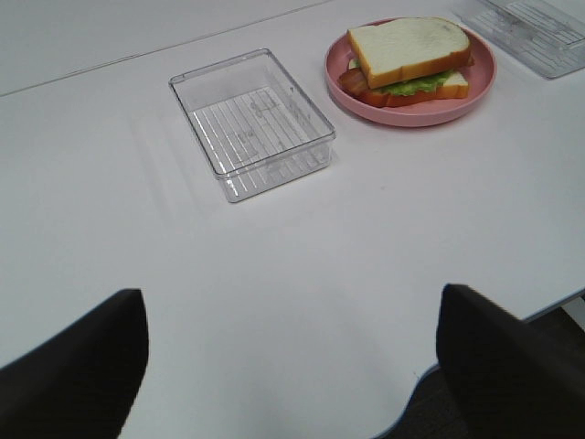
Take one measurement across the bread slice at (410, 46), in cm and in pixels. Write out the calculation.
Real span ≈ 13.3 cm
Opposite edges: (359, 59), (465, 33)
Span in the image = √((465 − 359)² + (59 − 33)²) = 109 px
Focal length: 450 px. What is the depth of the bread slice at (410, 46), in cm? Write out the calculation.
Depth = focal length × real span ÷ span in the image = 450 × 13.3 ÷ 109 = 54.9 cm
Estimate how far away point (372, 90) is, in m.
0.539
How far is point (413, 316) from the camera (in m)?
0.377
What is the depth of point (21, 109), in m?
0.607
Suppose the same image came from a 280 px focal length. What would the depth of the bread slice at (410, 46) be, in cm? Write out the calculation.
Depth = focal length × real span ÷ span in the image = 280 × 13.3 ÷ 109 = 34.2 cm
